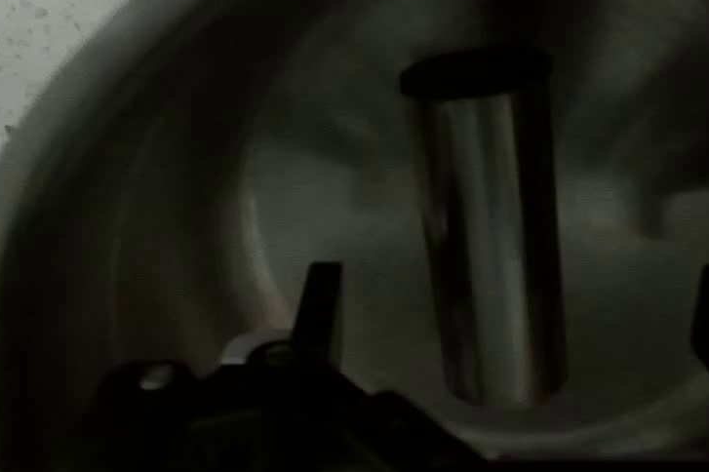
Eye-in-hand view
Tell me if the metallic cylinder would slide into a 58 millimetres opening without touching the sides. Yes
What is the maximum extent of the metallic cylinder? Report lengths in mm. 85 millimetres
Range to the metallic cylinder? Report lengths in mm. 160 millimetres
